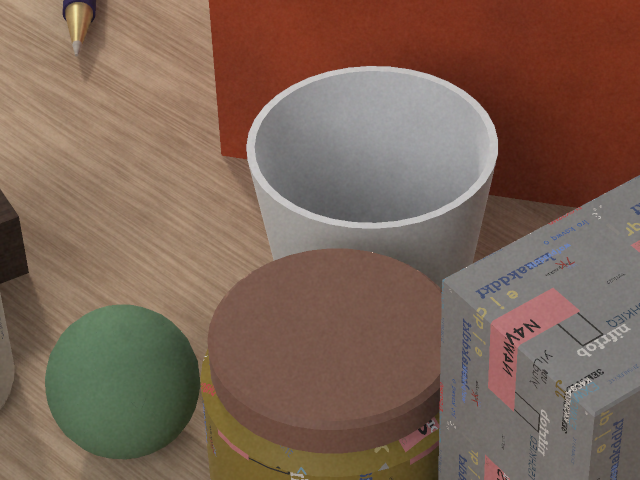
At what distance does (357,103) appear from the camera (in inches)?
29.77

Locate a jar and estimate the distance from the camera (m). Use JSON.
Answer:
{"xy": [325, 371], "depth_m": 0.627}

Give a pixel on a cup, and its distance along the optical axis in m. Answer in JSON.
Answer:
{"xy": [375, 167], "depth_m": 0.773}

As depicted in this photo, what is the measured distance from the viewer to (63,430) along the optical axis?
0.719m

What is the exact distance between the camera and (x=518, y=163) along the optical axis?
0.825 m

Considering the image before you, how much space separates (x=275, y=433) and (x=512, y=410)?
9.0 cm

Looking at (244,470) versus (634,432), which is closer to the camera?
(634,432)

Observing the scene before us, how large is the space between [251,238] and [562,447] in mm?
300

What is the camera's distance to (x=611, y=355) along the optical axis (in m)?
0.540

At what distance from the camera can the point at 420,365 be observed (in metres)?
0.628

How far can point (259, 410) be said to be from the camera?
61.8cm

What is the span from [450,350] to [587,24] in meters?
0.232

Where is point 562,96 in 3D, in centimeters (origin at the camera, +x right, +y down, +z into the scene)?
(9.7, -5.8, 79.5)

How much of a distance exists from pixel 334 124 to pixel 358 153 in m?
0.017

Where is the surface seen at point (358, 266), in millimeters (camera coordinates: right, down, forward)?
(13, 9, 662)

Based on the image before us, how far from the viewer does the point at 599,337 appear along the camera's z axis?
1.789 feet

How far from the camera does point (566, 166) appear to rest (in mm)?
819

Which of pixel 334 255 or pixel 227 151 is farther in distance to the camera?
pixel 227 151
